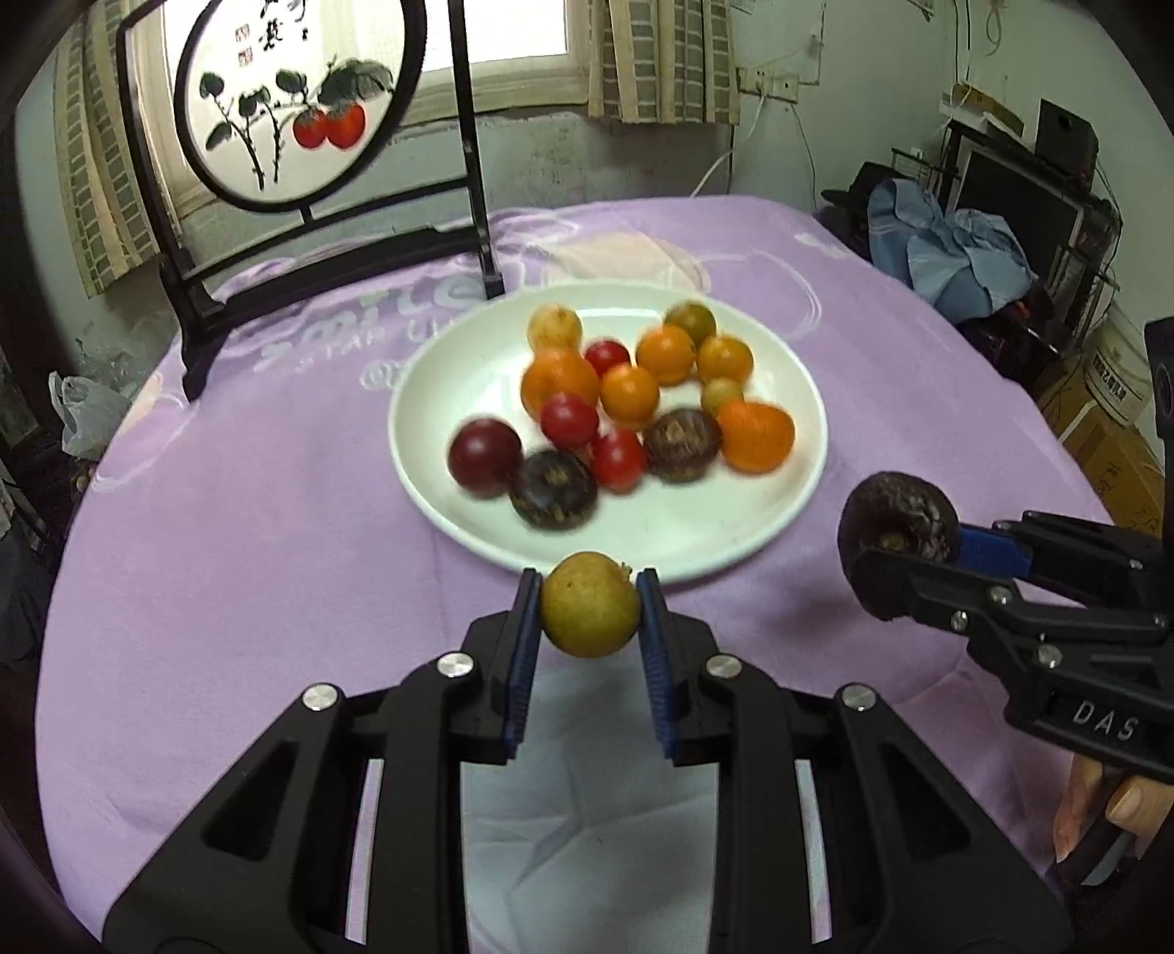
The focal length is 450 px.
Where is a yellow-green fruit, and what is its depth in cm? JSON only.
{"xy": [589, 604], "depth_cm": 10.5}
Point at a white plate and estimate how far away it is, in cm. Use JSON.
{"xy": [456, 390], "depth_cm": 28.3}
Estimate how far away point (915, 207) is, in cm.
75.0
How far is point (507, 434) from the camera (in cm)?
21.8
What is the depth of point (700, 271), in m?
0.39
